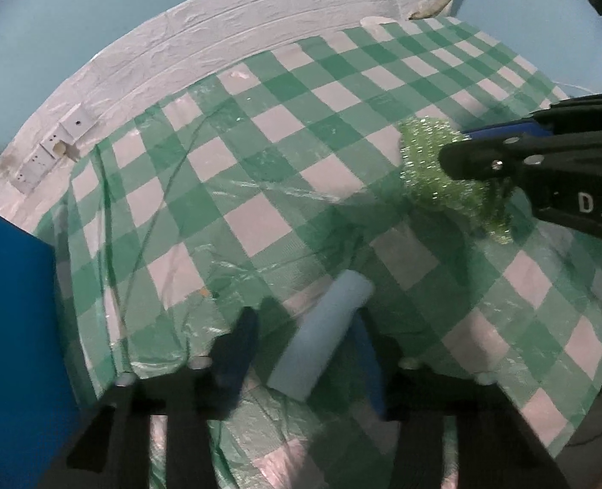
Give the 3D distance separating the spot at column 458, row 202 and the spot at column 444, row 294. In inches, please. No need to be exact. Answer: 2 inches
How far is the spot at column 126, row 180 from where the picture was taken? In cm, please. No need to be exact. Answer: 17 centimetres
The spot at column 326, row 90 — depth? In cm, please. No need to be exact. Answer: 20 centimetres
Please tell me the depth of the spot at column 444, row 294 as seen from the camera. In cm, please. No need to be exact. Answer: 13 centimetres
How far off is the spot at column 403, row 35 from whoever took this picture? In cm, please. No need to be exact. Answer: 23 centimetres
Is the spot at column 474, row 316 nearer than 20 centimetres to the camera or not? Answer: Yes
